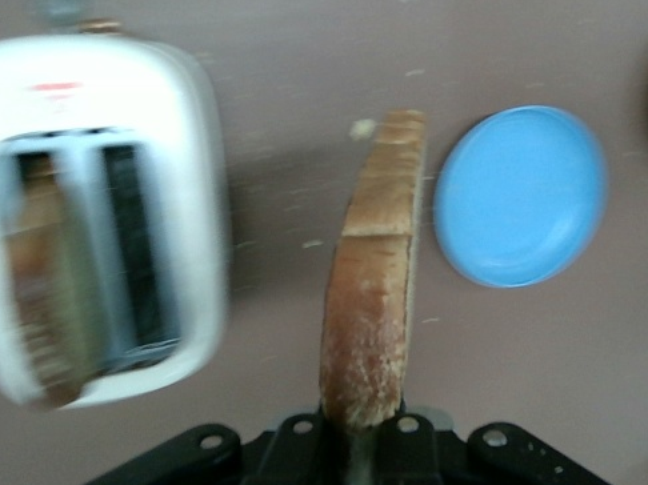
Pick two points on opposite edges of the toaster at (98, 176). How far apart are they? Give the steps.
Real size: about 22.0 cm
Edge pixels: (98, 35), (98, 403)
Size in the image = 403 - 35 = 368 px
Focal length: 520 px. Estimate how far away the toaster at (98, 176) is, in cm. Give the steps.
Depth = focal length * real size / size in the image = 520 * 22.0 / 368 = 31.1 cm
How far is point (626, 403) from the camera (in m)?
0.712
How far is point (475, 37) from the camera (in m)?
0.522
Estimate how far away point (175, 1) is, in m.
0.427
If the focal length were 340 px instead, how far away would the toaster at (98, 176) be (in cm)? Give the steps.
Depth = focal length * real size / size in the image = 340 * 22.0 / 368 = 20.3 cm
